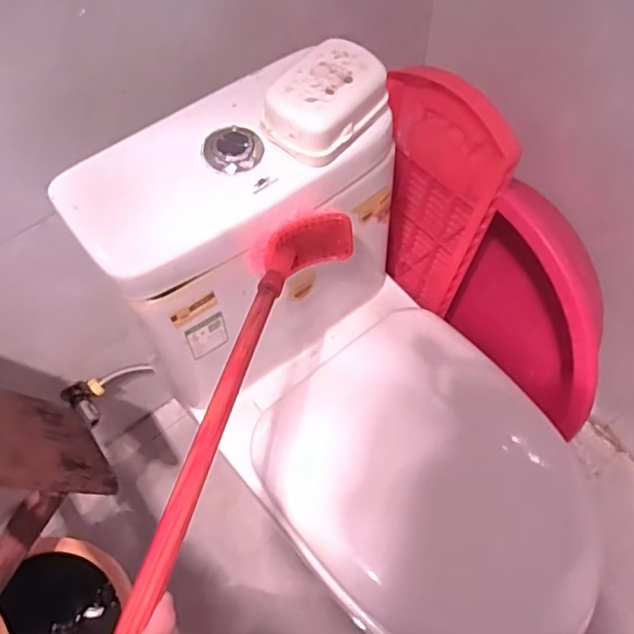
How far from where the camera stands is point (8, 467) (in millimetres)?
592

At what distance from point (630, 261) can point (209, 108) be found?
0.605 m

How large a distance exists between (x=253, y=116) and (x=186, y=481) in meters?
0.383

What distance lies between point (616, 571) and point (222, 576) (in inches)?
26.48

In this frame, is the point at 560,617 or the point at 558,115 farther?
the point at 558,115

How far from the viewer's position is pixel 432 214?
2.855ft

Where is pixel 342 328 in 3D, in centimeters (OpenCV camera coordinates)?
(3.6, 1.7, 84.4)

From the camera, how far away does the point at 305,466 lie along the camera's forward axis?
2.264ft

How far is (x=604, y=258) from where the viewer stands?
2.761 feet

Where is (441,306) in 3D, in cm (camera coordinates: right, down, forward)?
(19.1, -1.6, 90.3)

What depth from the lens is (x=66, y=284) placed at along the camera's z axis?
30.99 inches

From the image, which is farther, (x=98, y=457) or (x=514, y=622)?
(x=98, y=457)

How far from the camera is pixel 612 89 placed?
0.734 m

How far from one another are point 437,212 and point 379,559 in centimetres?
48.6

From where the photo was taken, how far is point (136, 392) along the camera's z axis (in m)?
1.081

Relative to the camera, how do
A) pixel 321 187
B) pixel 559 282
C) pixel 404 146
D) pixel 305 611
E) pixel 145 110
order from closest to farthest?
1. pixel 321 187
2. pixel 145 110
3. pixel 559 282
4. pixel 404 146
5. pixel 305 611

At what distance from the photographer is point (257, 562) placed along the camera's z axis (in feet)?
3.395

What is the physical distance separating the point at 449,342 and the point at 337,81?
0.370m

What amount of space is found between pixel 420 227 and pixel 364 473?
0.398 m

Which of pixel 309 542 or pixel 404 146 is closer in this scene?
pixel 309 542

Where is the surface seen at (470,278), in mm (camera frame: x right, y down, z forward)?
(288, -71, 1098)

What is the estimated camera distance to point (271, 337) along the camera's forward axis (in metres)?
0.809

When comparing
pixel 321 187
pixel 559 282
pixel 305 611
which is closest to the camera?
pixel 321 187
